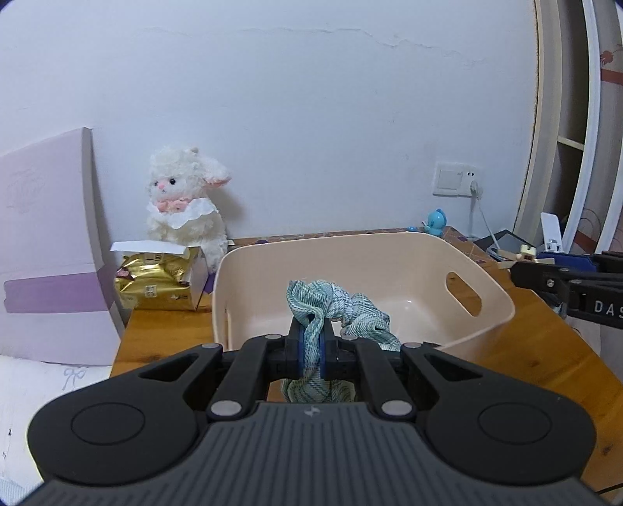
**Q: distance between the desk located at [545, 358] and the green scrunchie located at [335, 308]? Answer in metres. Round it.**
0.40

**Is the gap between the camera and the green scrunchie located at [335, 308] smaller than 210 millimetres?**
Yes.

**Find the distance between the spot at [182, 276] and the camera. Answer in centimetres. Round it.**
40

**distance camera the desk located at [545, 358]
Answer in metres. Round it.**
0.32

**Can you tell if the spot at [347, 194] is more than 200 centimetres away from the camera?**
No.

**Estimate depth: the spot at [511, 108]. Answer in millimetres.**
618

